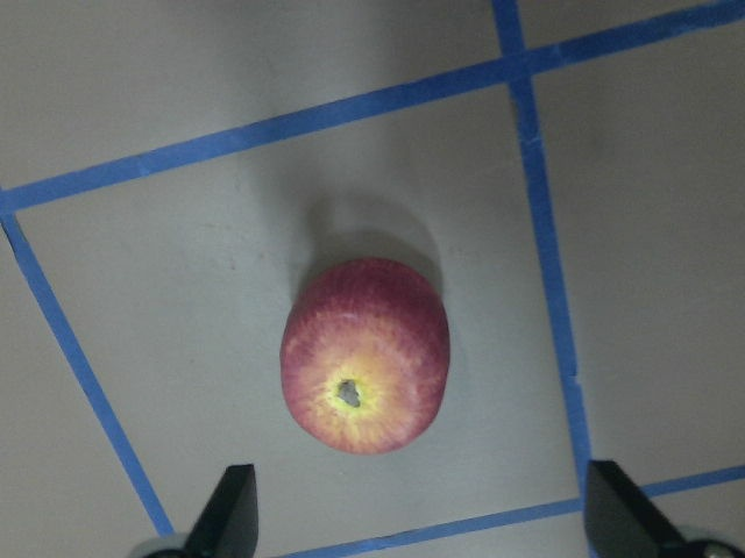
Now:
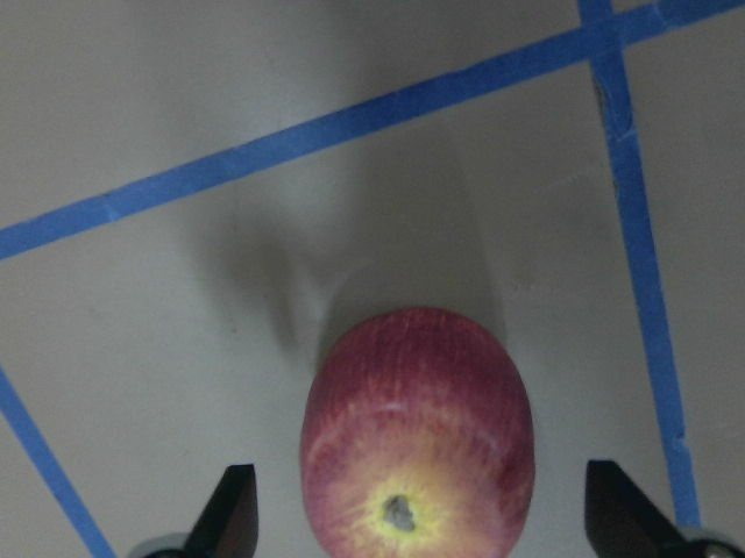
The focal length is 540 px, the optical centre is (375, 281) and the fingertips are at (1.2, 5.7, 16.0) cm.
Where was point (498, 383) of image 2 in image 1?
[424, 308]
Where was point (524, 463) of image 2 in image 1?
[437, 362]
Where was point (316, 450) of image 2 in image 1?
[292, 344]
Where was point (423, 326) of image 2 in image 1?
[374, 268]
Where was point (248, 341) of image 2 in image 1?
[244, 276]
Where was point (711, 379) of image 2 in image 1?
[600, 331]
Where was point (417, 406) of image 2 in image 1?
[363, 315]
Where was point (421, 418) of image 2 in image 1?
[366, 324]
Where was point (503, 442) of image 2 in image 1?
[422, 345]
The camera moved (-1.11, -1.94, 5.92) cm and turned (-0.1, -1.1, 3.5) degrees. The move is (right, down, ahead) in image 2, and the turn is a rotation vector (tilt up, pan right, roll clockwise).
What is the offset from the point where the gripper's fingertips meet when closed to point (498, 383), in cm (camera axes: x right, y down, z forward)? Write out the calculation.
In image 1: (424, 308)
Lens distortion: small
Without the rotation = (424, 308) rotated by (0.1, 1.1, -3.5) degrees = (436, 304)
Shift in y = 304 - 383 = -79 px
Pixels from centre = 304 - 281 = 23 px
Depth = (focal length * move down - pixels from centre * move ahead) / shift = (540 * (-1.94) - 23 * 5.92) / (-79) = (-1047.6 - 136.16) / (-79) = -1183.76 / (-79) = 15.0 cm
Right of the camera = (x - centre x) * depth / focal length = (498 - 375) * 15.0 / 540 = 3.4 cm
Down from the camera = (y - centre y) * depth / focal length = (383 - 281) * 15.0 / 540 = 2.8 cm
From the fingertips = (right, down, depth) - fingertips = (3.4, 2.8, 15.0) - (1.2, 5.7, 16.0) = (2.2, -2.9, -1.0) cm
Between the fingers? no
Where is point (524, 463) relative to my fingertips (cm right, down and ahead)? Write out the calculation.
In image 1: (437, 362)
Lens distortion: small
Without the rotation = (437, 362) rotated by (0.1, 1.1, -3.5) degrees = (452, 357)
Shift in y = 357 - 463 = -106 px
Pixels from centre = 357 - 281 = 76 px
Depth = (focal length * move down - pixels from centre * move ahead) / shift = (540 * (-1.94) - 76 * 5.92) / (-106) = (-1047.6 - 449.92) / (-106) = -1497.52 / (-106) = 14.1 cm
Right of the camera = (x - centre x) * depth / focal length = (524 - 375) * 14.1 / 540 = 3.9 cm
Down from the camera = (y - centre y) * depth / focal length = (463 - 281) * 14.1 / 540 = 4.8 cm
From the fingertips = (right, down, depth) - fingertips = (3.9, 4.8, 14.1) - (1.2, 5.7, 16.0) = (2.7, -0.9, -1.9) cm
Between the fingers? maybe
